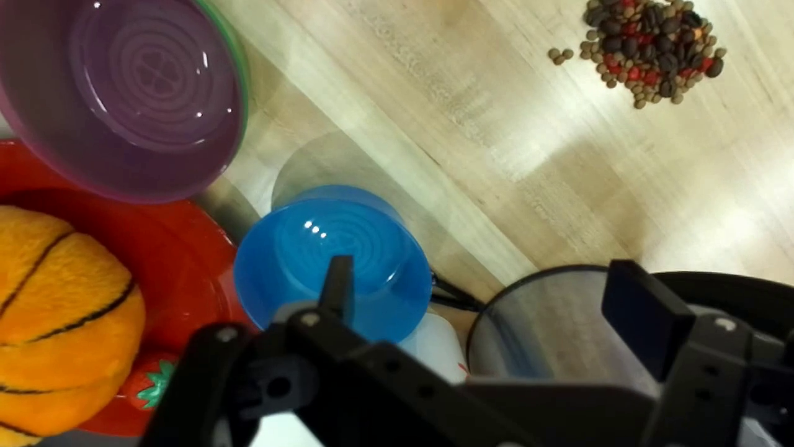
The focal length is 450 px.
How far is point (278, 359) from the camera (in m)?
0.108
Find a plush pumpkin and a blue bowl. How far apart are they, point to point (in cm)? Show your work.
Plush pumpkin: pixel (62, 323), depth ≈ 25.3 cm
Blue bowl: pixel (348, 233), depth ≈ 31.3 cm
Offset across the image ≈ 16.0 cm
Depth offset = 31.3 - 25.3 = 6.0 cm
Distance = sqrt(offset across the image^2 + depth offset^2) = sqrt(16.0^2 + 6.0^2) = 17.1 cm
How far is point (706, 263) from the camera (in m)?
0.322
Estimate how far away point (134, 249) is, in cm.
32.1
